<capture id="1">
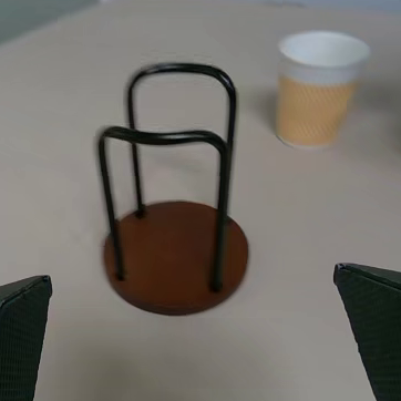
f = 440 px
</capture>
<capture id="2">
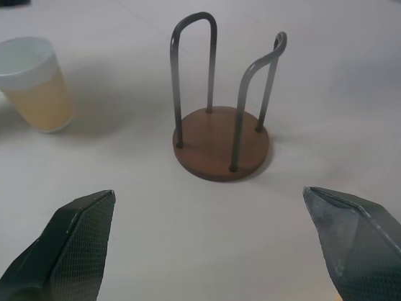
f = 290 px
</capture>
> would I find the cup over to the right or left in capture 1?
Right.
